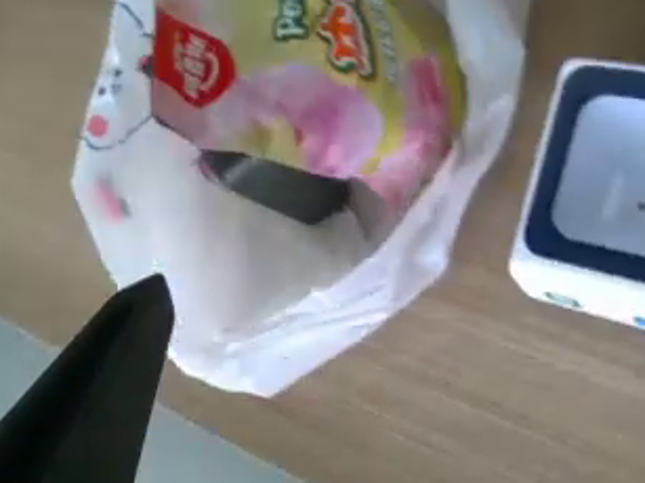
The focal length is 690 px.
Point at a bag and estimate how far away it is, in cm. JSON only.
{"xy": [290, 274], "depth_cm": 42.2}
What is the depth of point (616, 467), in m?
0.34
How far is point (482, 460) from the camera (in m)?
0.37
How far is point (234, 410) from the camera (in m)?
0.44
